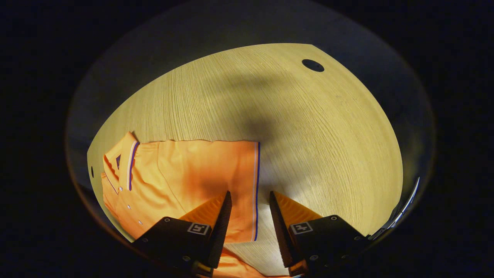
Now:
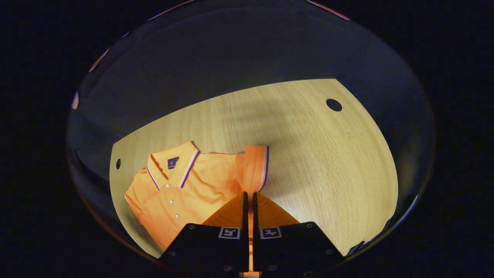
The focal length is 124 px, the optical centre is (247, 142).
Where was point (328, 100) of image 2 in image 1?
[304, 60]
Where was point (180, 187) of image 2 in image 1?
[129, 190]
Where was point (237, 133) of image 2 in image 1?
[176, 110]
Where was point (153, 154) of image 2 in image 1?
[105, 155]
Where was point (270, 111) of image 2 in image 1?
[222, 75]
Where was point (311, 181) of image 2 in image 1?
[292, 170]
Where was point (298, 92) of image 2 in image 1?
[262, 53]
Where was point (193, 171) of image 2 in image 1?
[135, 169]
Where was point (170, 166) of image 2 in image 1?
[118, 166]
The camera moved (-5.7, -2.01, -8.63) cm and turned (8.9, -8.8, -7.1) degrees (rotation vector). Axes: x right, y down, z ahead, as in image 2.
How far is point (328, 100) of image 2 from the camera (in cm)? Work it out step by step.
In image 1: (304, 60)
Lens distortion: too large to triangulate
Estimated depth: about 29.4 cm
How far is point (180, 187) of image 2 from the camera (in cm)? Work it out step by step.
In image 1: (129, 190)
Lens distortion: too large to triangulate
Estimated depth: about 23.0 cm
